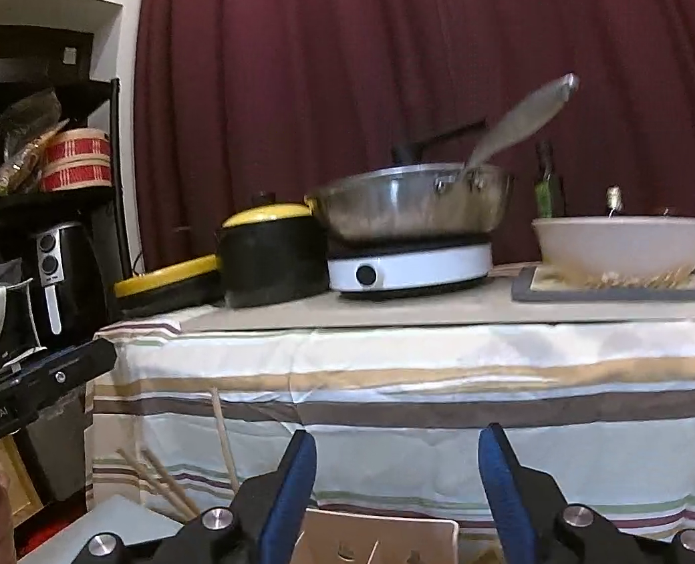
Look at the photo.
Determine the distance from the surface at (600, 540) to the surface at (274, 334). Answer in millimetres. Roughly 529 millimetres.
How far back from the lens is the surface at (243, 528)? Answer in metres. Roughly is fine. Estimated at 0.08 metres.
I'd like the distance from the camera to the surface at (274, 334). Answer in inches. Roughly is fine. Its depth is about 22 inches.
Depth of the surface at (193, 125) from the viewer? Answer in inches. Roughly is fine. Looks like 44 inches.
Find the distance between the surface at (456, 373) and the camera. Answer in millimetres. Roughly 379 millimetres.
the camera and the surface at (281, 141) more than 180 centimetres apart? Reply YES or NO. NO
